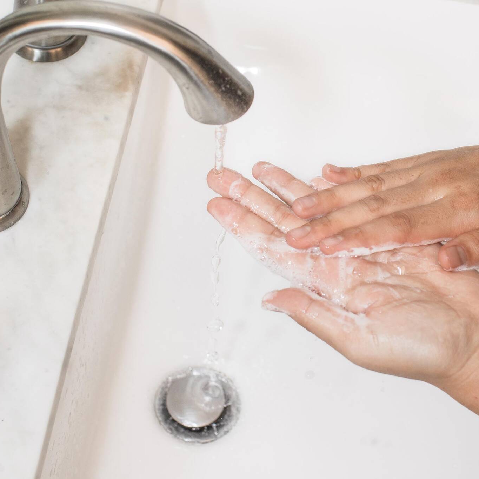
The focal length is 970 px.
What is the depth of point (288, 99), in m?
0.786
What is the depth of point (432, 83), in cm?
79.9
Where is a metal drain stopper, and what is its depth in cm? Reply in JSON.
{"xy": [197, 404], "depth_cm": 68.9}
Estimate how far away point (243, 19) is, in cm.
76.8
